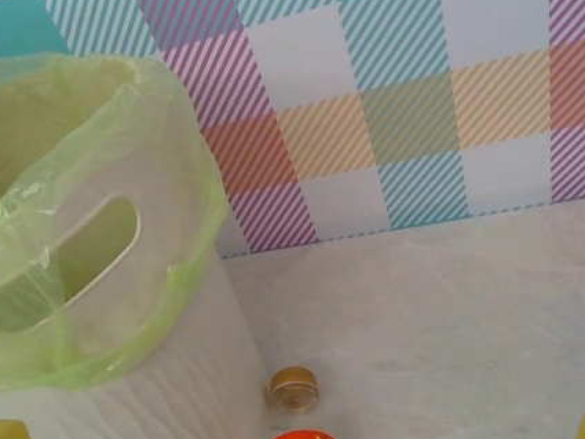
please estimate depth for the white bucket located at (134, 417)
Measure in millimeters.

319 mm

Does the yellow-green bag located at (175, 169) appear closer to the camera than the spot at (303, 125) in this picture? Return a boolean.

true

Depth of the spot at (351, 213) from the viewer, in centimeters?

62.1 cm

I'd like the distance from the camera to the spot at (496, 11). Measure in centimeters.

47.6 cm

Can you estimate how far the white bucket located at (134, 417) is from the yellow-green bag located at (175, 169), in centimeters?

15.0 cm

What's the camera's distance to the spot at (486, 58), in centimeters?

50.1 cm

